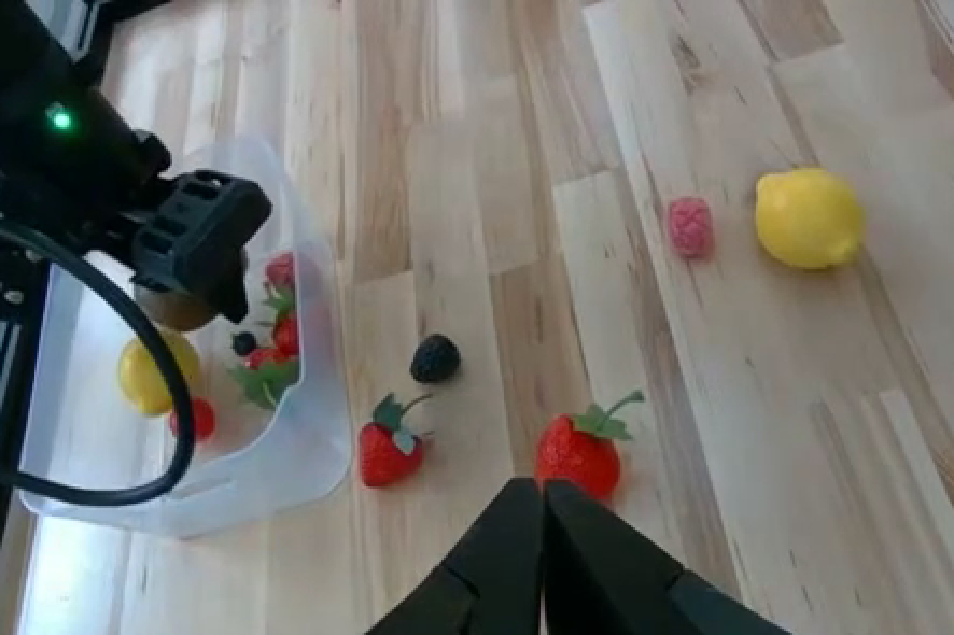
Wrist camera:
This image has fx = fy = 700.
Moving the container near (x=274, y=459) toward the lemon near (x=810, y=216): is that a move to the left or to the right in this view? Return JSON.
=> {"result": "right"}
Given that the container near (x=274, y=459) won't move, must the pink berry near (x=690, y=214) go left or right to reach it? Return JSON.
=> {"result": "left"}
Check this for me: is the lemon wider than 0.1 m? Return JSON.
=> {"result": false}
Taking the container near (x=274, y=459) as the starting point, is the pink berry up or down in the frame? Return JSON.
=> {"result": "up"}
